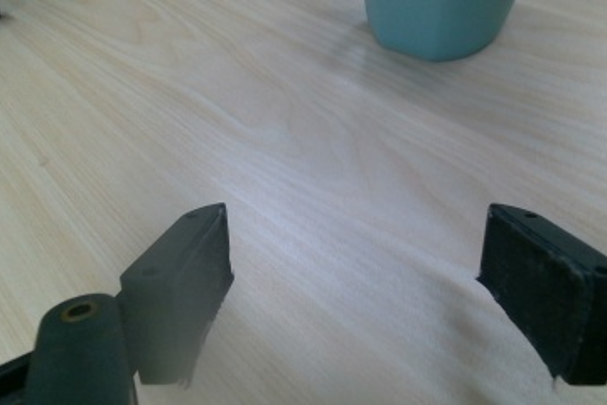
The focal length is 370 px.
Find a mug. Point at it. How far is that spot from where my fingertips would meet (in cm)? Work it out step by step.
Where the fingertips would meet: at (352, 223), depth ≈ 11.2 cm
Mug: at (434, 29), depth ≈ 16.7 cm
Ahead = object depth - fingertip depth = 16.7 - 11.2 = 5.5 cm
Right of the fingertips ≈ 4.2 cm
Down from the fingertips ≈ -8.6 cm
Straight-line distance = sqrt(ahead^2 + right^2 + down^2) = sqrt(5.5^2 + 4.2^2 + (-8.6)^2) = 11.0 cm
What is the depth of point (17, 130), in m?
0.206
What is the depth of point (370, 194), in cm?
15.4
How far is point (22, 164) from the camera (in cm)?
19.3
